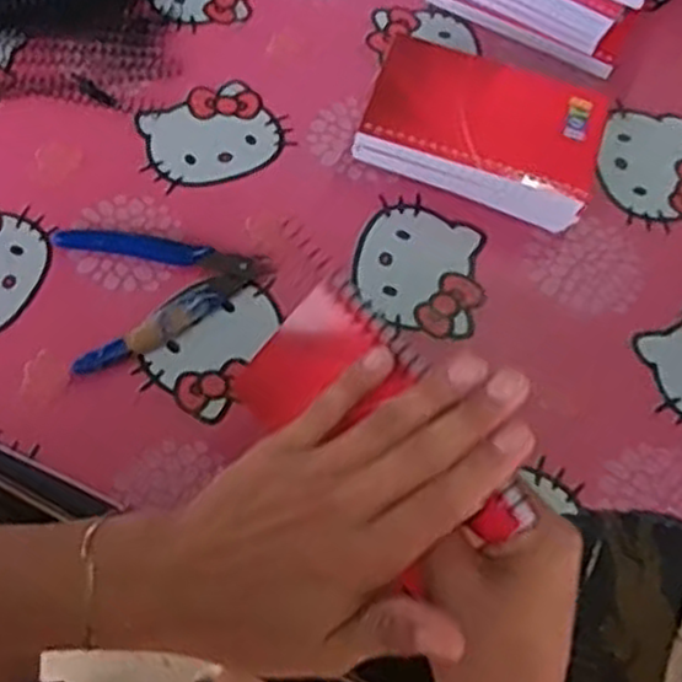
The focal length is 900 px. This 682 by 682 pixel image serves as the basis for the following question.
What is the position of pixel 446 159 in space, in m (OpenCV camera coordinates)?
(0.059, -0.105, 0.521)

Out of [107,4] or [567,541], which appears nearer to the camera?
[567,541]

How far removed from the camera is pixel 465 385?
368 mm

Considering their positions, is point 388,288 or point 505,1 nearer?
point 388,288

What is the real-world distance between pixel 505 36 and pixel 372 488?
0.373 meters

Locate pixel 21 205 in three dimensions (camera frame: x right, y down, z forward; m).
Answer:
(-0.190, -0.080, 0.514)

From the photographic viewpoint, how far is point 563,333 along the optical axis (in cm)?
52.8

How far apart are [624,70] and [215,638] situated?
0.449 meters

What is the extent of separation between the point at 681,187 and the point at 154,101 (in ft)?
1.083

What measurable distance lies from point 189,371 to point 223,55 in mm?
222

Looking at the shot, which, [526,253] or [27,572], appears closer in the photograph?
[27,572]

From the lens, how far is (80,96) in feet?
1.808

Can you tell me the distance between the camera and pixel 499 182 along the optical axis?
522 mm

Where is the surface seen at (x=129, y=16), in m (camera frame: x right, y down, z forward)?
(-0.140, -0.215, 0.572)

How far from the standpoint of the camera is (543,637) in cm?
36.5

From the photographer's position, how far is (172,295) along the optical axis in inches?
19.79

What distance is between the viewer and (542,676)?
0.362m

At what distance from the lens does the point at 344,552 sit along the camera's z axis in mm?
367

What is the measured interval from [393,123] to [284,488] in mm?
242

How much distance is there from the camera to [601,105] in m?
0.548

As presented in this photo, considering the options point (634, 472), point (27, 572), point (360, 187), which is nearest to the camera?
point (27, 572)

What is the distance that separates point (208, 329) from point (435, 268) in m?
0.137

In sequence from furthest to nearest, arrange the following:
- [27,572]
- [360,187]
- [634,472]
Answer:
1. [360,187]
2. [634,472]
3. [27,572]
